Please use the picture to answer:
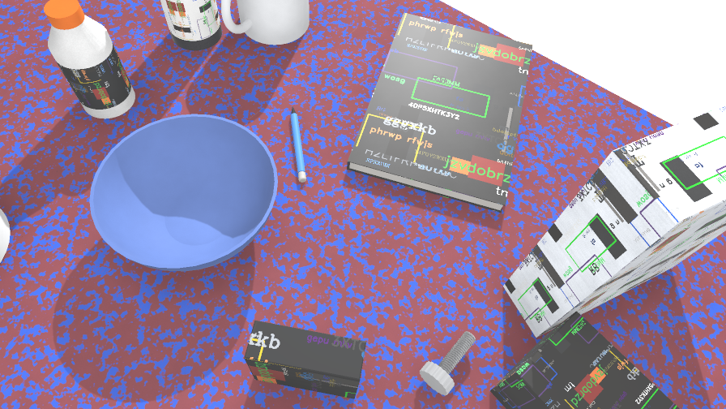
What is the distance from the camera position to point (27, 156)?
530 mm

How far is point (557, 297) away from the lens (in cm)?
41.4

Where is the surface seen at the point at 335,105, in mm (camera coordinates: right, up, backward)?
(-32, 113, -593)

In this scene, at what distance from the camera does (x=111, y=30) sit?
0.629 m

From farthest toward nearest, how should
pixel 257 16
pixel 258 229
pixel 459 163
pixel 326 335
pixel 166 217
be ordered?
1. pixel 257 16
2. pixel 459 163
3. pixel 166 217
4. pixel 258 229
5. pixel 326 335

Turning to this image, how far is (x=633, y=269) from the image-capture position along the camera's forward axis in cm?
37.1

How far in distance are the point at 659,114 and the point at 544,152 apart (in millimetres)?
1473

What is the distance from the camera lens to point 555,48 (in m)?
1.909

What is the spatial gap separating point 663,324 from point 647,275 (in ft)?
0.197

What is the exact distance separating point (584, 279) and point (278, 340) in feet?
0.745

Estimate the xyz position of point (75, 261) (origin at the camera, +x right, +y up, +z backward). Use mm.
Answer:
(-264, -53, -476)

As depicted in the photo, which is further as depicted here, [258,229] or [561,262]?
[258,229]

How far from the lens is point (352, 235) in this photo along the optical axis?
51.0 cm

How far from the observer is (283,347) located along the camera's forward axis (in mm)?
377

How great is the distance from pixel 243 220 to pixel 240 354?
12.7 cm

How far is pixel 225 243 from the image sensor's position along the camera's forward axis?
0.489 meters

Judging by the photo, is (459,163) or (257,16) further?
(257,16)
